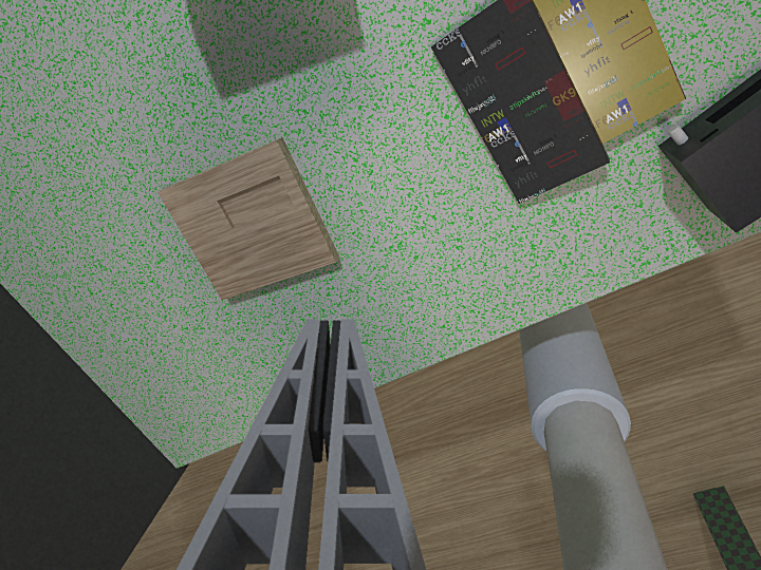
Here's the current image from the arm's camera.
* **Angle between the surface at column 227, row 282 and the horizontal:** 0°
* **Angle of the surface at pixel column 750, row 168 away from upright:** 90°
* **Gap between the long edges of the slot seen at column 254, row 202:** 2.7cm
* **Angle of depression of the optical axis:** 61°
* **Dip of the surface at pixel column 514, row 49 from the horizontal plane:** 11°
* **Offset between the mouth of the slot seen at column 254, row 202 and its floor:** 0.5cm
